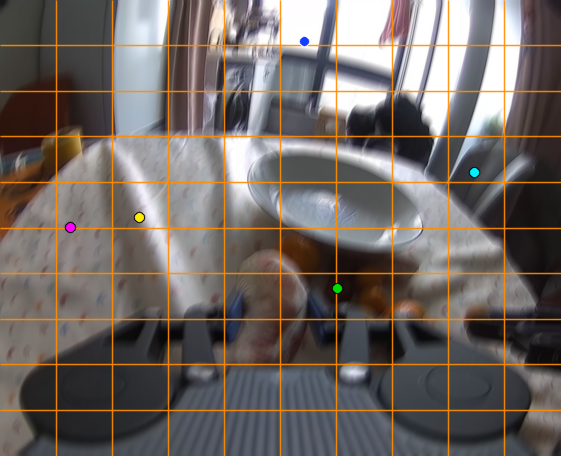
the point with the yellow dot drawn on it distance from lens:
9.2 inches.
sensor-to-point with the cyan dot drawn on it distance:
38.0 inches.
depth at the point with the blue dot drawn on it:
88.3 inches.
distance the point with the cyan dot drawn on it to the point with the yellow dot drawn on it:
53.0 inches.
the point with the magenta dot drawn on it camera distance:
8.8 inches.
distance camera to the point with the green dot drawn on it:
7.9 inches.
